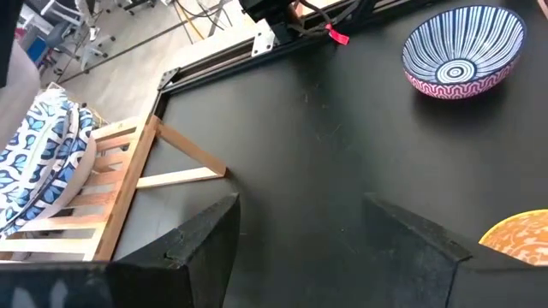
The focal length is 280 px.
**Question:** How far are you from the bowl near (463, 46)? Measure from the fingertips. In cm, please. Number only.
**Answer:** 37.7

